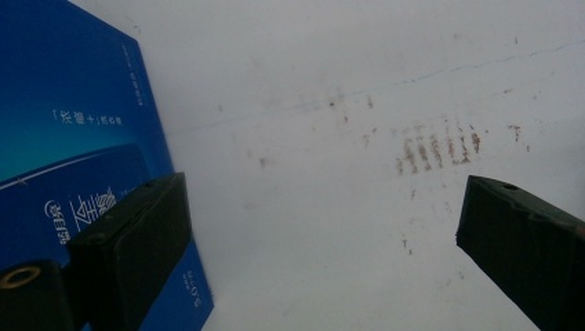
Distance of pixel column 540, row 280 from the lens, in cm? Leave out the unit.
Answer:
6.7
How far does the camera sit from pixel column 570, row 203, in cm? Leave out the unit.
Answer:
25.4
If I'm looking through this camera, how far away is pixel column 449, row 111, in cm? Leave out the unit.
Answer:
24.9
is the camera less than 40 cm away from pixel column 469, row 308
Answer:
Yes
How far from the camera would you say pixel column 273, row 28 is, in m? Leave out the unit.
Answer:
0.246
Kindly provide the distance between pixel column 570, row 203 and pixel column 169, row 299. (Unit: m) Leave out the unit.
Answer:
0.333
